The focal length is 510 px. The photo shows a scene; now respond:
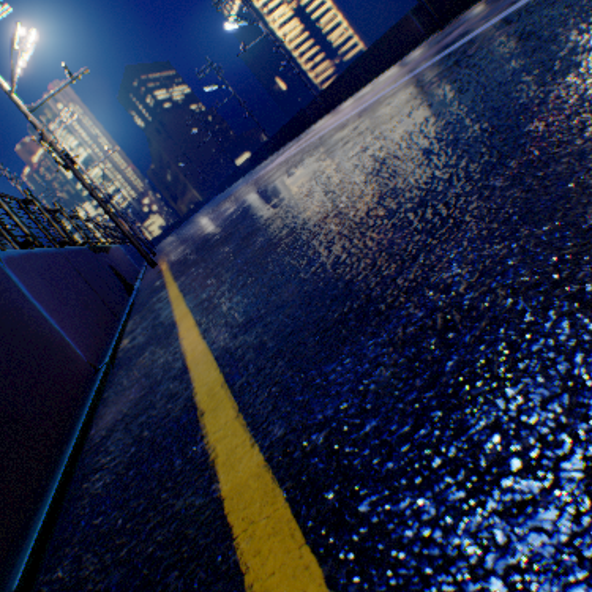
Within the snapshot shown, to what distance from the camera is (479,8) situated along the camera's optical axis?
12.9 meters

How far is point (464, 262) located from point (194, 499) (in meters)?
0.96

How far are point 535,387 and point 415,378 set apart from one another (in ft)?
0.93

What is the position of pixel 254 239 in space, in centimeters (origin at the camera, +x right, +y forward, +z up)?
(-41, 485, 56)

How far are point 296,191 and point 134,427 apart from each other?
13.6 feet

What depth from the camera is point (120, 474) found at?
6.20ft

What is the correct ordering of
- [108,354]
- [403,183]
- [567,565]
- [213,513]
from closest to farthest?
[567,565], [213,513], [403,183], [108,354]

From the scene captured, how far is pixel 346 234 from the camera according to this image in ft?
8.58

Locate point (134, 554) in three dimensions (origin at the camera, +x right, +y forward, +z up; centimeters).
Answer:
(-42, 133, -65)

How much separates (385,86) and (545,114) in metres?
11.0

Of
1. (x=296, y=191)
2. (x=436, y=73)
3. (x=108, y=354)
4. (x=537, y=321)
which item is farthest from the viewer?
(x=436, y=73)

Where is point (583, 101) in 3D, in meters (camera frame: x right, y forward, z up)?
(1.03, 1.91, 0.72)

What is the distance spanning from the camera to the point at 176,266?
30.2ft

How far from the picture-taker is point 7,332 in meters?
2.97

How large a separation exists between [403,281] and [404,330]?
30 cm

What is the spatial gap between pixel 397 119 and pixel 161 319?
10.2 ft

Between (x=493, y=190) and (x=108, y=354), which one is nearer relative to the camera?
(x=493, y=190)

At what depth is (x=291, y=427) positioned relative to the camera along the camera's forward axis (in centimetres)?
135

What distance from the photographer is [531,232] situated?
1361 millimetres

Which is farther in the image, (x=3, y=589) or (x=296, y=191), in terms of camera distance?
(x=296, y=191)

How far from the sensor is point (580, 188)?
138 centimetres

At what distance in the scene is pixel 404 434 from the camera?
1.03m

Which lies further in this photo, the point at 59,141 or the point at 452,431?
the point at 59,141
